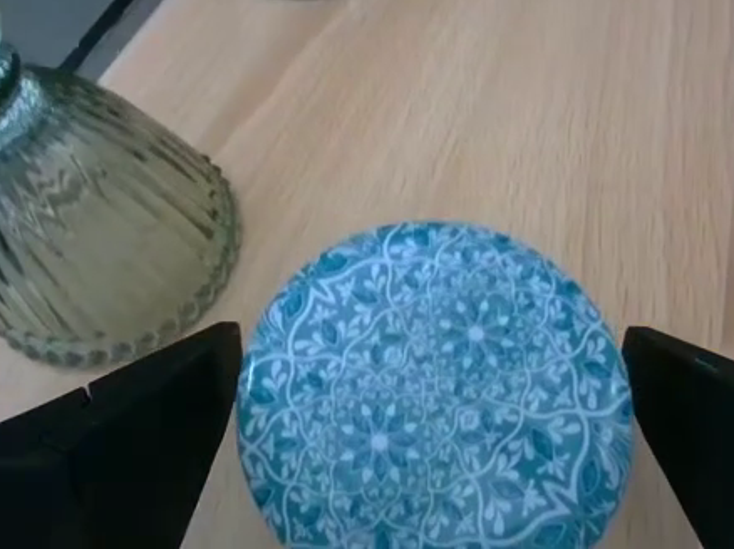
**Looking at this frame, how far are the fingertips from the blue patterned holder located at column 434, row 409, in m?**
That's about 0.029 metres.

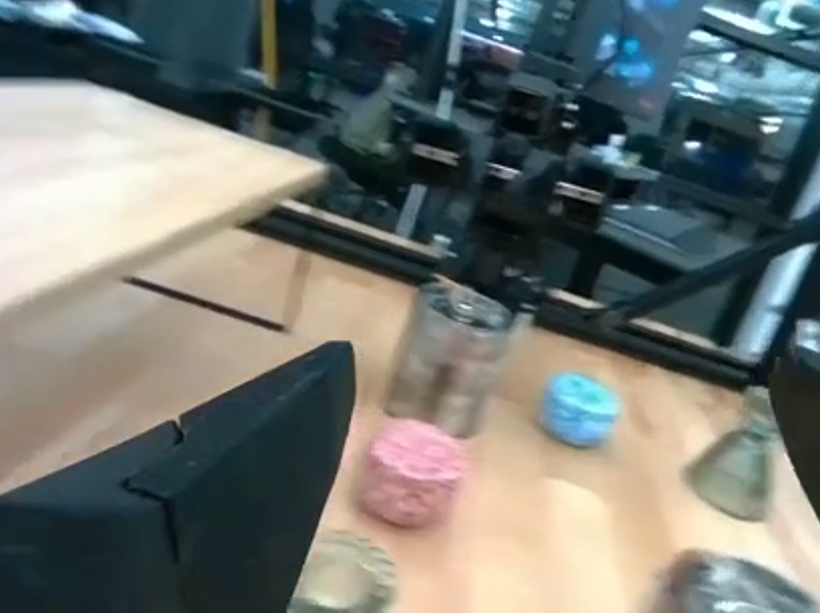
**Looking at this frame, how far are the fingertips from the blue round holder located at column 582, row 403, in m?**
That's about 0.421 metres.

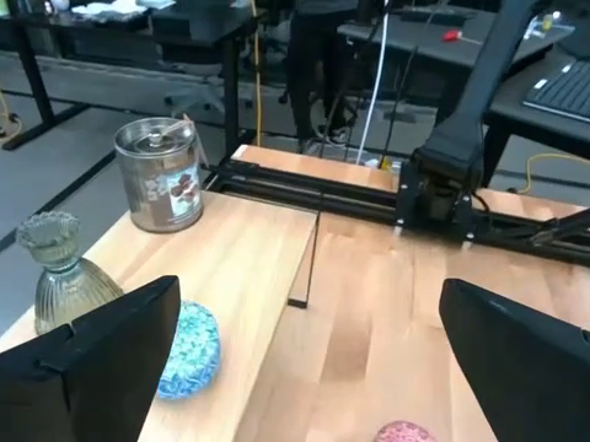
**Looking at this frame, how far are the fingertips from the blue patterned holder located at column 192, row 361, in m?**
That's about 0.164 metres.

